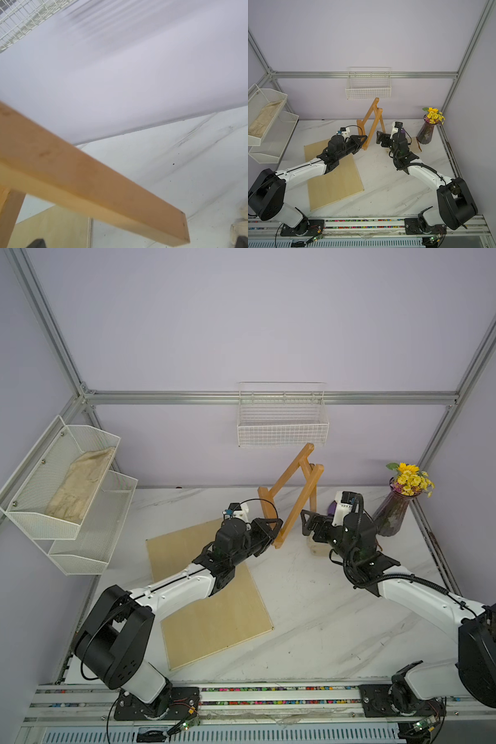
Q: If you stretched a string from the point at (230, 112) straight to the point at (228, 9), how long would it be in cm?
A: They're about 18.7 cm apart.
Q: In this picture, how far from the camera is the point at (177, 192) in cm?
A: It's 34.9 cm away.
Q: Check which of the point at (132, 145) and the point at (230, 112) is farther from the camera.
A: Farther: the point at (132, 145)
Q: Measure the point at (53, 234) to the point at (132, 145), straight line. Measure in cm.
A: Roughly 26.0 cm.
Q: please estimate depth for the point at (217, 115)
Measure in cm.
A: Around 42.8 cm.
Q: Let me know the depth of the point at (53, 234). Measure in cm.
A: Maybe 43.2 cm.
